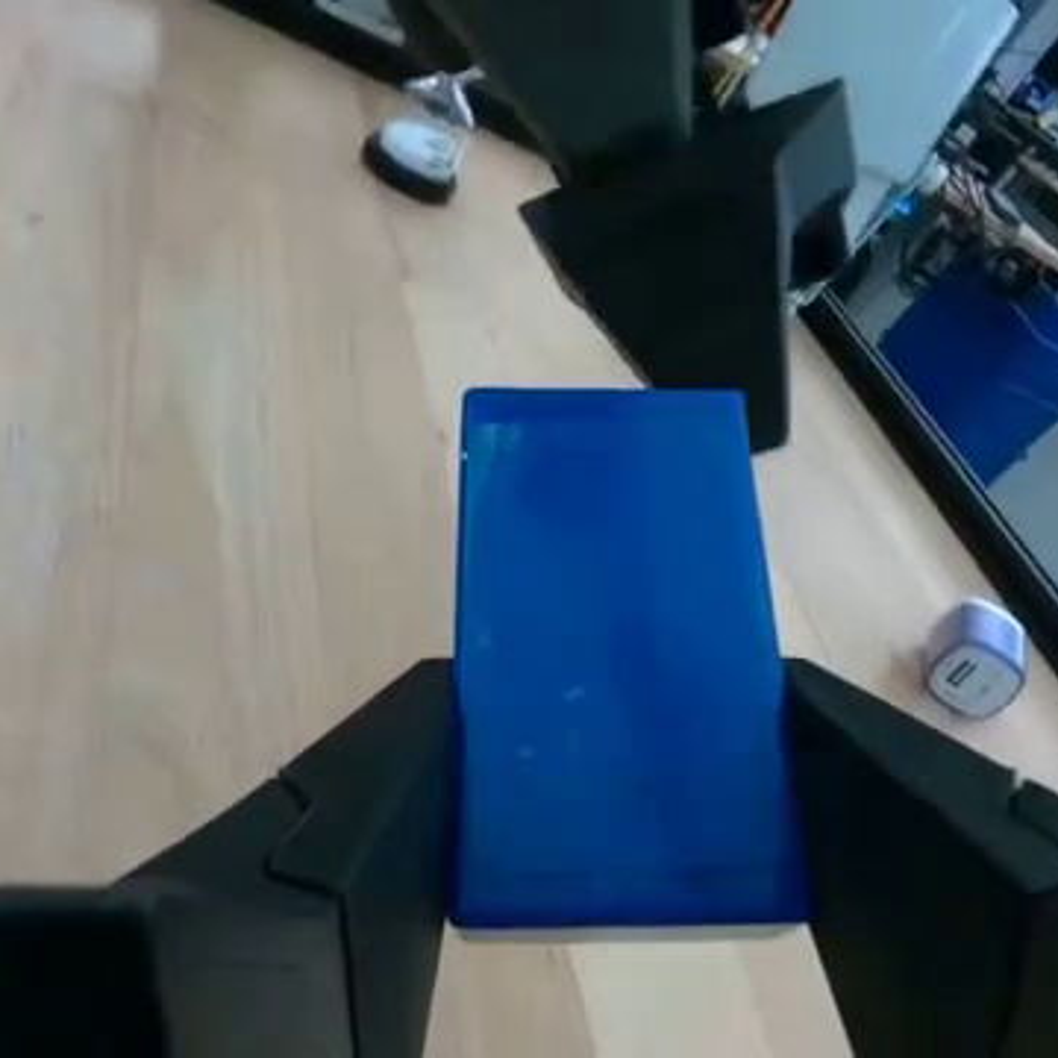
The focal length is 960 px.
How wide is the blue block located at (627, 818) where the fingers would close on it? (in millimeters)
34 mm

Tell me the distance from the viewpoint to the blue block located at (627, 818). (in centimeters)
9.2 cm

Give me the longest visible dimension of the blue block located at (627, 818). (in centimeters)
5.8 cm

